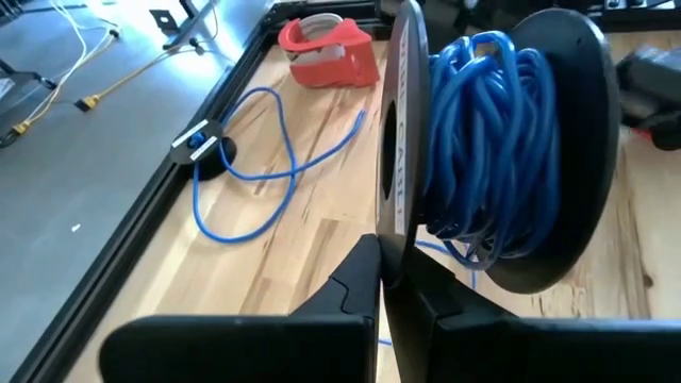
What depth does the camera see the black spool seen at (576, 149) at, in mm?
83
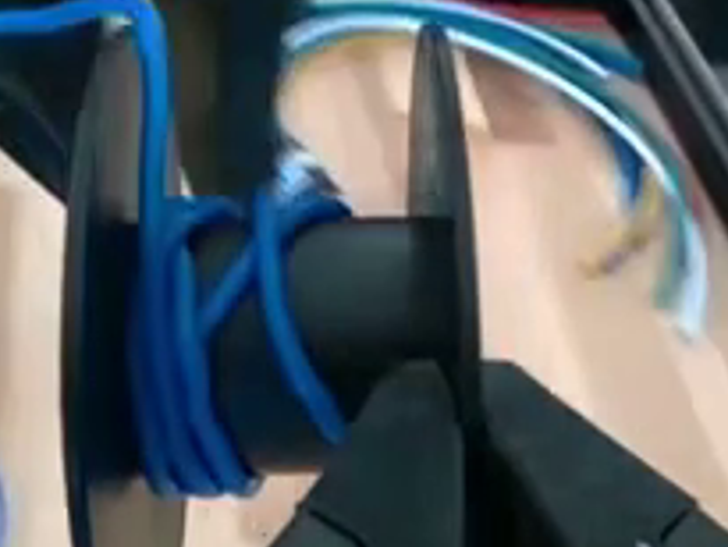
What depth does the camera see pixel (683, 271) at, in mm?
477
